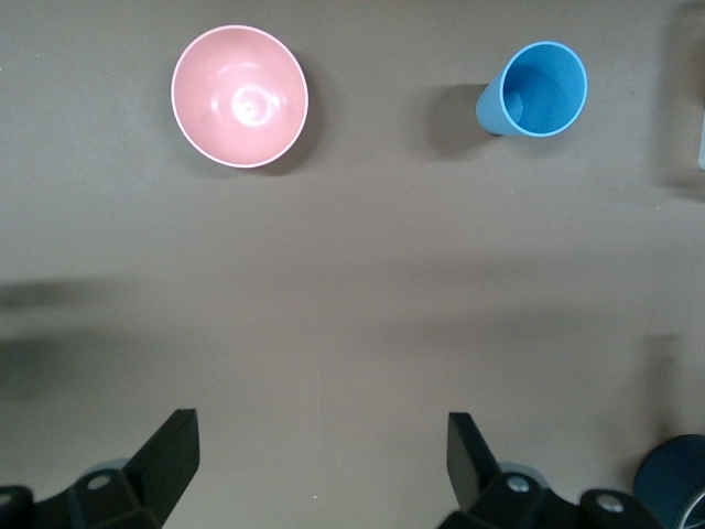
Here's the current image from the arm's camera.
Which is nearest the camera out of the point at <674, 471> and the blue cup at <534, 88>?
the blue cup at <534, 88>

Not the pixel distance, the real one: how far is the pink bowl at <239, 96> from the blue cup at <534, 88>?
about 12.7 inches

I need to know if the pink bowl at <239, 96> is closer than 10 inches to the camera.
no

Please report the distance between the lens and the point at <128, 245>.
about 19.7 inches

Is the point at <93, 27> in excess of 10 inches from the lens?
yes

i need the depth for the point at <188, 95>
about 17.2 inches

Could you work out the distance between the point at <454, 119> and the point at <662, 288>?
about 13.8 inches

